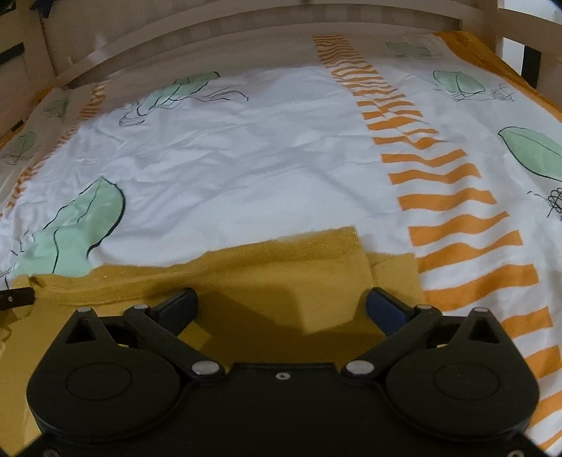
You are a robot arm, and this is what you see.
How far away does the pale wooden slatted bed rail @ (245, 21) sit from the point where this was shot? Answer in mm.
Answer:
approximately 647 mm
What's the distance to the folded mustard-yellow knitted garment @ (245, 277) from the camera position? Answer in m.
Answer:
approximately 0.143 m
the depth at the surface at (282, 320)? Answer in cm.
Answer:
approximately 12.9 cm
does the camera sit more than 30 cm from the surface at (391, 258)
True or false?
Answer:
false
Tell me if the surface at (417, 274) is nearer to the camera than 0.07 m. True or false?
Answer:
false
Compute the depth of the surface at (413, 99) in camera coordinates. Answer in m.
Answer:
approximately 0.303 m
